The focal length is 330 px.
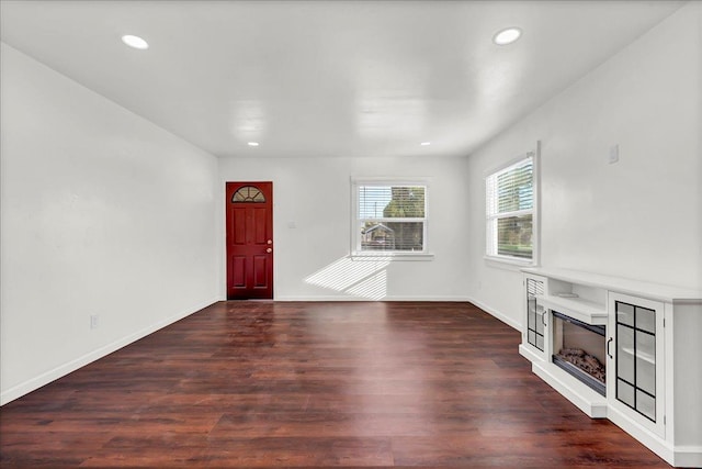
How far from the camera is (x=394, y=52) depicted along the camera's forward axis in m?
2.37

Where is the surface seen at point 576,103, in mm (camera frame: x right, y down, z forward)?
(2007, -1162, 2910)

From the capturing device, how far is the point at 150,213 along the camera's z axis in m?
3.94

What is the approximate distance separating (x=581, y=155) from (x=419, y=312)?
2.96 m

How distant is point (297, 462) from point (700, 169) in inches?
109

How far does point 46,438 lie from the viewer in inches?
75.2

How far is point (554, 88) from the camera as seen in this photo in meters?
3.01

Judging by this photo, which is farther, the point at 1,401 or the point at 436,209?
the point at 436,209

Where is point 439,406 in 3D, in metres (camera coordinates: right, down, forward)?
(0.61, 1.18, 2.24)

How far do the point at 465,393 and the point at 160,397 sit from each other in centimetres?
225

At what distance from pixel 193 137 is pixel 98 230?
76.3 inches

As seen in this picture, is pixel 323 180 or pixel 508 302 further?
pixel 323 180

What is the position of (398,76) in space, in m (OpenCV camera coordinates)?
(0.40, -1.32, 2.73)

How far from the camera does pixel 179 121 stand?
152 inches

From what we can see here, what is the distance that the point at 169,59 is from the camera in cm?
247

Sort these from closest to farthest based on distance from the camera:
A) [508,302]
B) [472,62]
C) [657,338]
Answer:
[657,338] < [472,62] < [508,302]

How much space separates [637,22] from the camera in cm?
207

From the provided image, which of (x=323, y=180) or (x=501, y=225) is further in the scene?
(x=323, y=180)

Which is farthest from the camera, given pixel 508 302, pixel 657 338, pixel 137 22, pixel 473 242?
pixel 473 242

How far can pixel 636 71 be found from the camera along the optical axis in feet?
7.47

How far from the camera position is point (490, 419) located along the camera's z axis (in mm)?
2096

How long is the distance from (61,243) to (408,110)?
3.43 meters

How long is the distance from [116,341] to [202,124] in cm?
258
